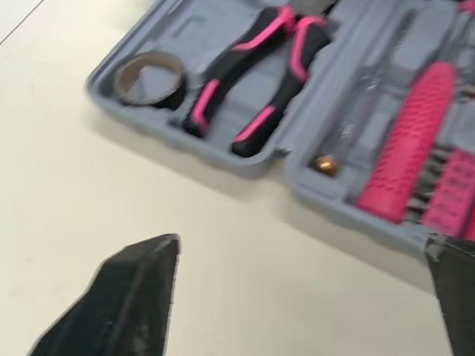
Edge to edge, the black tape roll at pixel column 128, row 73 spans 4 cm.
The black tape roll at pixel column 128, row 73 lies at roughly 24 cm from the camera.
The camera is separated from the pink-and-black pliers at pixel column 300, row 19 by 25 cm.
